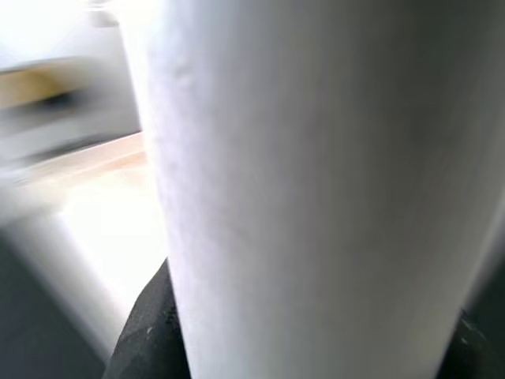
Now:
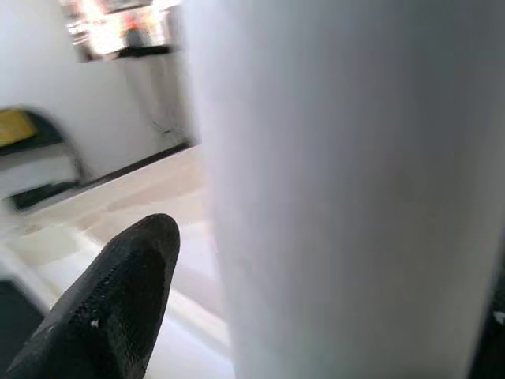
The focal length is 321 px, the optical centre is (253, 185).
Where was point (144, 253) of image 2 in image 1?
on the gripper
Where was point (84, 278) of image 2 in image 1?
on the gripper
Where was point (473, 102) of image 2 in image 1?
out of view
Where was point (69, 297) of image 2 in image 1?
on the gripper
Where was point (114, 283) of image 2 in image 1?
on the gripper
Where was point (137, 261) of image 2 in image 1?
on the gripper
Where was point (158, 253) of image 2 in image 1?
on the gripper
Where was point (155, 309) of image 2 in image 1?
on the gripper
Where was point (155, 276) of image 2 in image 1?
on the gripper
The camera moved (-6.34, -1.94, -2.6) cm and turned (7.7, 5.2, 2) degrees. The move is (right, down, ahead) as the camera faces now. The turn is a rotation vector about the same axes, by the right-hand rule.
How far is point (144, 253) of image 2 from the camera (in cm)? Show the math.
Match in image 1: it moves with the camera, so can't triangulate
Depth ≈ 7.8 cm
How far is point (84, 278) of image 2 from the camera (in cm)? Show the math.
Match in image 1: it moves with the camera, so can't triangulate
Depth ≈ 6.9 cm
